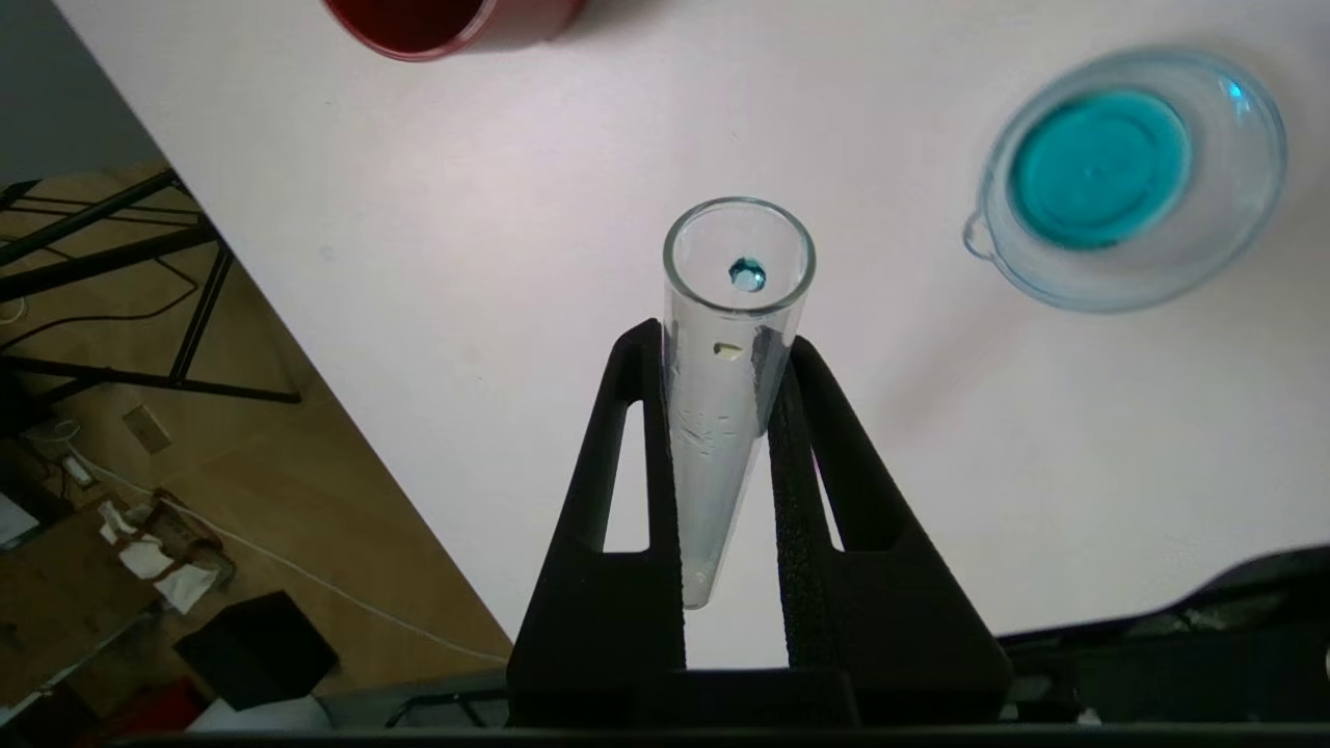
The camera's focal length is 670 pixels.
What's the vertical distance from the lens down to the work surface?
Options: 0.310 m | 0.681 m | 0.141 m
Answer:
0.310 m
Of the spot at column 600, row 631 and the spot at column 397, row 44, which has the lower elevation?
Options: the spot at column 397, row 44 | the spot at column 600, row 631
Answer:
the spot at column 397, row 44
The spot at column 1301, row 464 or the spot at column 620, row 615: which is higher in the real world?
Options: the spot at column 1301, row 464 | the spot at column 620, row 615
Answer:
the spot at column 620, row 615
